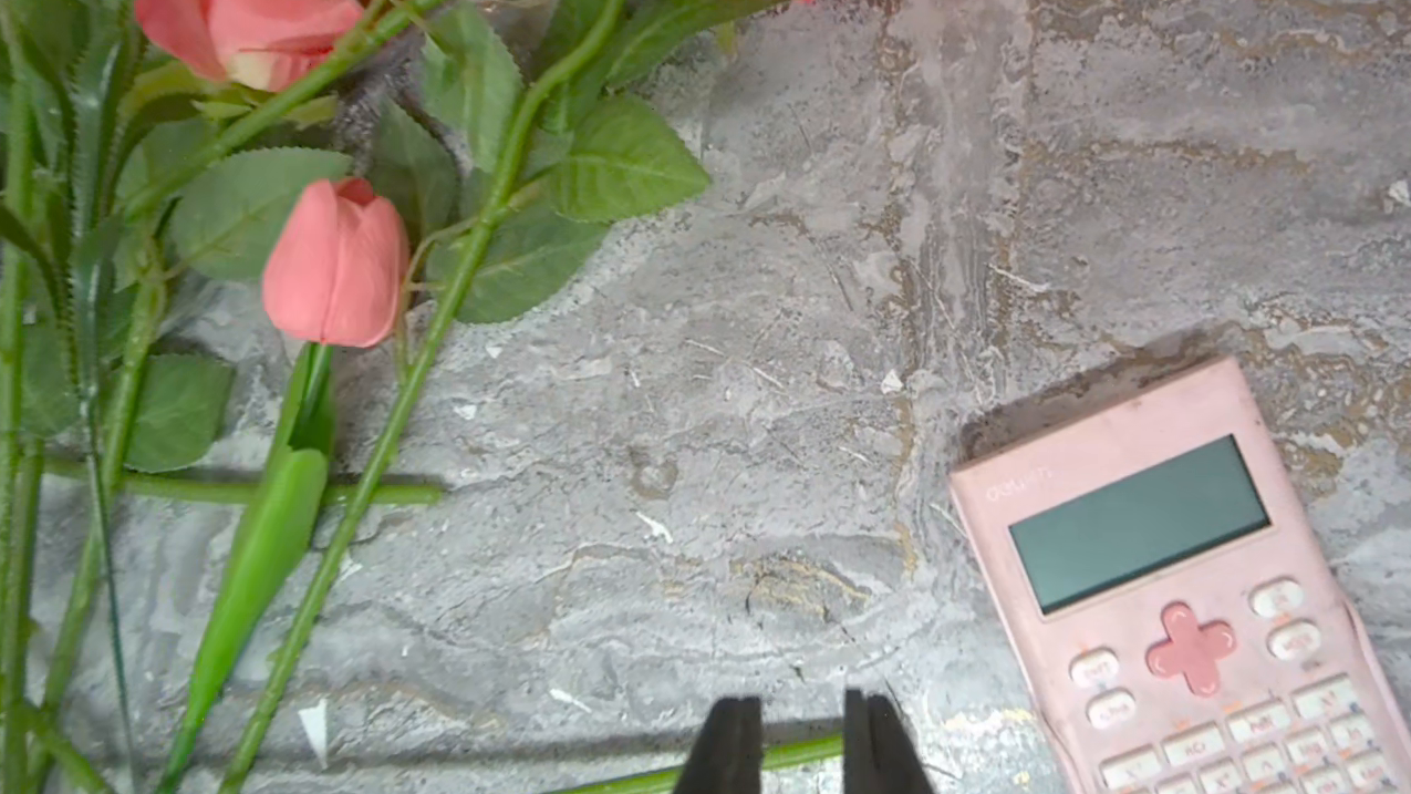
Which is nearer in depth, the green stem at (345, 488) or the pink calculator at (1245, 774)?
the pink calculator

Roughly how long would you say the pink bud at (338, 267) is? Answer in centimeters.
4.7 centimeters

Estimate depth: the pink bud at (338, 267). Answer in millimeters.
210 millimeters

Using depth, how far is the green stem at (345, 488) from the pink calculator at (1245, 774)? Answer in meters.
0.266 meters

